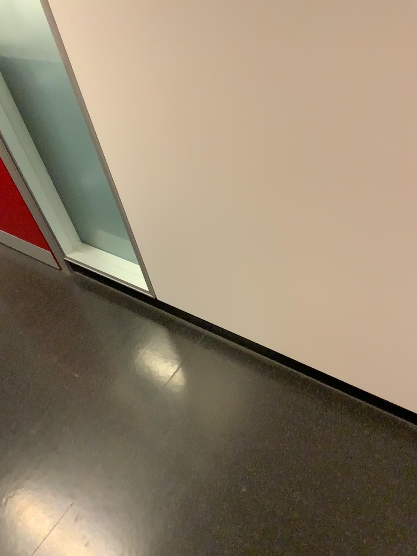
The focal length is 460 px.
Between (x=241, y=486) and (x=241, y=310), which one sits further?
(x=241, y=310)

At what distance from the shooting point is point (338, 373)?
3.99ft

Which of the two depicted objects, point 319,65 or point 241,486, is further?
point 241,486

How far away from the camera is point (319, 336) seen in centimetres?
115

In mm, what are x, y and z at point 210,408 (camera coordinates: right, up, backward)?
(9, -394, -1332)

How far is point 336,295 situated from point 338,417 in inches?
16.4

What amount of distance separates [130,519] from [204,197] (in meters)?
0.81

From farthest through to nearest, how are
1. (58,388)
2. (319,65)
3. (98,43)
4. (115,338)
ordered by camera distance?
1. (115,338)
2. (58,388)
3. (98,43)
4. (319,65)

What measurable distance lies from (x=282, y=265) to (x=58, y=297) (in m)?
1.04

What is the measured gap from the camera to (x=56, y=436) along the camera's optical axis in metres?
1.34

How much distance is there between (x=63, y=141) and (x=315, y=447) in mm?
1154

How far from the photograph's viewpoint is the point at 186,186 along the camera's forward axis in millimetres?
1062

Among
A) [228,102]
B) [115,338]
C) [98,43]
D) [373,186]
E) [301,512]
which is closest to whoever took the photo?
[373,186]

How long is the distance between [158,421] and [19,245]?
3.57 feet

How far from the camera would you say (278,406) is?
4.27 ft

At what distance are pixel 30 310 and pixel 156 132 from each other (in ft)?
3.42

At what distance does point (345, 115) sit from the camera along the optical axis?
72 centimetres

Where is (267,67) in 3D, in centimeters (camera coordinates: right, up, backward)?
(10, 33, -74)

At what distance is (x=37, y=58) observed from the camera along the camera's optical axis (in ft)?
4.06

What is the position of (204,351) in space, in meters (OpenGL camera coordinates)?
(-0.01, -0.25, -1.47)

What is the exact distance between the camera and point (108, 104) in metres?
1.02

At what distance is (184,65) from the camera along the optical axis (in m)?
0.83

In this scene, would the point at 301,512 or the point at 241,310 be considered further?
the point at 241,310
